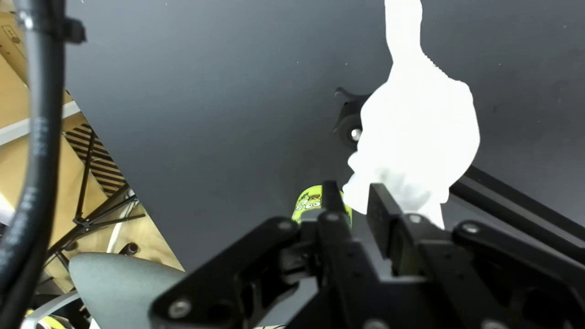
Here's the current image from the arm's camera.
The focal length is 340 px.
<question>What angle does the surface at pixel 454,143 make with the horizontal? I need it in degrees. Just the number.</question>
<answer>27</answer>
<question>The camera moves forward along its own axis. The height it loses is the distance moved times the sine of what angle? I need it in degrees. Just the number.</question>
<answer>60</answer>
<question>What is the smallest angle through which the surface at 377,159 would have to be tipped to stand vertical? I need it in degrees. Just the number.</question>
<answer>71</answer>
